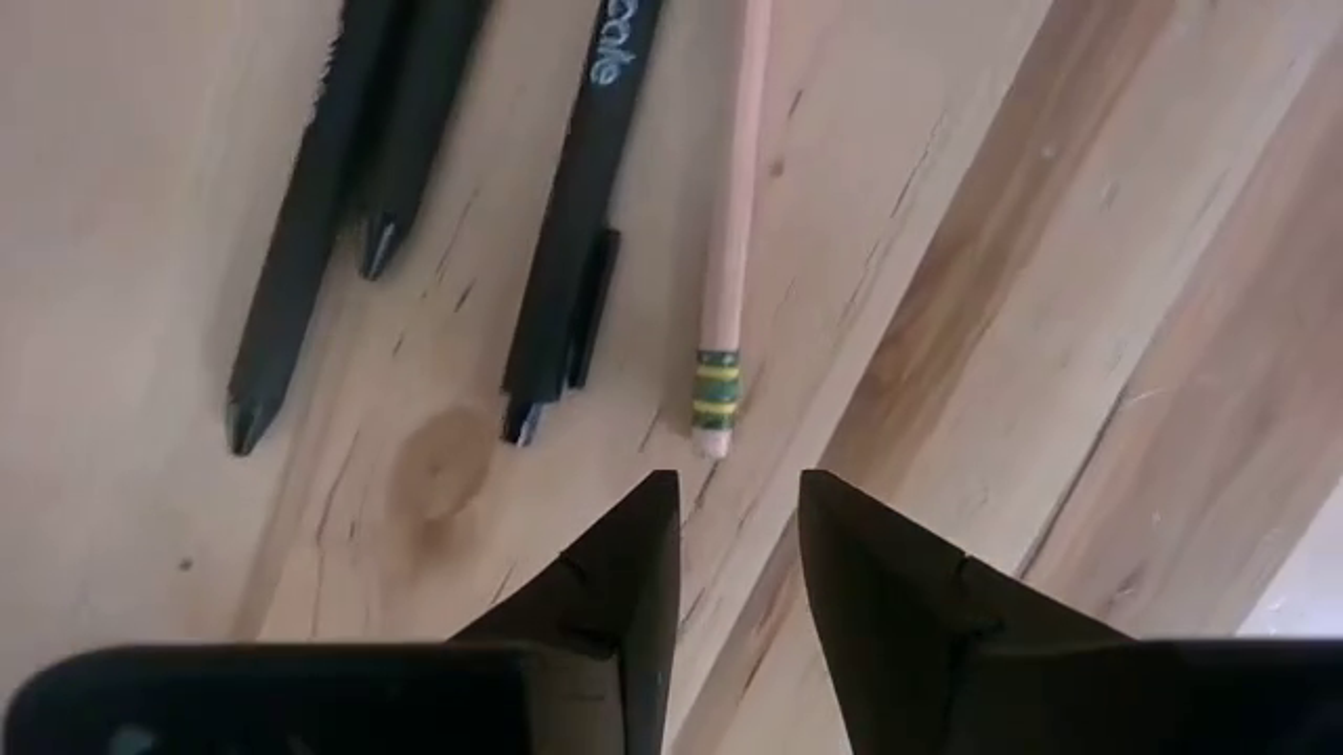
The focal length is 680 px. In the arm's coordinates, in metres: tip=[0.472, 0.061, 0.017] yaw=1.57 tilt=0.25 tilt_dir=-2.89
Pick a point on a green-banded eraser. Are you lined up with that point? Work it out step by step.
Green-banded eraser: pixel (716, 393)
Where the gripper would land: (742, 457)
Offset right in the picture ~ -0.005 m
Offset up in the picture ~ 0.013 m
Picture right, in the arm's axes = (cos(yaw), sin(yaw)) = (cos(1.57), sin(1.57)) = (0.001, 1.000)
Picture up, in the arm's axes = (-sin(yaw), cos(yaw)) = (-1.000, 0.001)
Move = offset right * picture right + offset up * picture up = -0.005 * (0.001, 1.000) + 0.013 * (-1.000, 0.001) = (-0.013, -0.005) m
New position = tip + move = (0.472, 0.061) + (-0.013, -0.005) = (0.459, 0.056) m
Distance to move = sqrt((-0.013)**2 + (-0.005)**2) = 0.014 m
Lined up (within 0.02 m)? 0.014 < 0.02, so yes
